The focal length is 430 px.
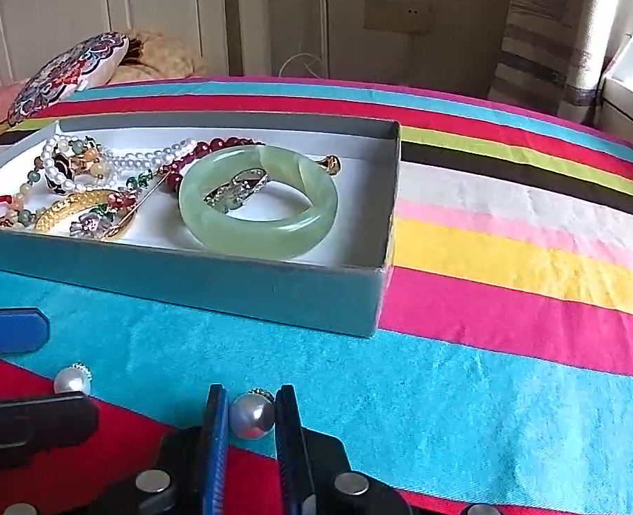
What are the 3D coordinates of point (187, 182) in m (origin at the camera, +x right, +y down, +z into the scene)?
(-0.063, -0.038, 0.203)

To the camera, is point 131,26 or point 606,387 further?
point 131,26

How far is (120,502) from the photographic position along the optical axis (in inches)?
2.53

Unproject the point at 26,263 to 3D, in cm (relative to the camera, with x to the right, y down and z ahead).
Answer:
(-14.6, 0.0, 18.3)

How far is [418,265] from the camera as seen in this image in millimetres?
205

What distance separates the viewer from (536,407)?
13.8 cm

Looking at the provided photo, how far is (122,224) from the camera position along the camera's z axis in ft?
0.706

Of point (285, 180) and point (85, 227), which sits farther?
point (285, 180)

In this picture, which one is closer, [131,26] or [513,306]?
[513,306]

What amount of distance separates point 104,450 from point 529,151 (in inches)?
15.42

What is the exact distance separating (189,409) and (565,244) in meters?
0.223

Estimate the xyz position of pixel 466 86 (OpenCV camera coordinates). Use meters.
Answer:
(0.425, -0.471, 1.074)

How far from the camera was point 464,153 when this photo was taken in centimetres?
33.2

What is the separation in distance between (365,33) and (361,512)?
119.2 centimetres

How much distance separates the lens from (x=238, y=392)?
0.466ft

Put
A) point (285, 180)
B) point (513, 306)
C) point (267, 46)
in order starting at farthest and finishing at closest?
point (267, 46)
point (285, 180)
point (513, 306)

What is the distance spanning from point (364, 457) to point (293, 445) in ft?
0.137

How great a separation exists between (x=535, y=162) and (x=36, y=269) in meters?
0.373

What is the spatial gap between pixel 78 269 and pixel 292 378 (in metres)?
0.111

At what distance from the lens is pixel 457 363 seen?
155 millimetres

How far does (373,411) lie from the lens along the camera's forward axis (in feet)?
0.452

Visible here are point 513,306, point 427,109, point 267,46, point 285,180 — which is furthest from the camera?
point 267,46

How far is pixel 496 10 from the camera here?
0.930 m
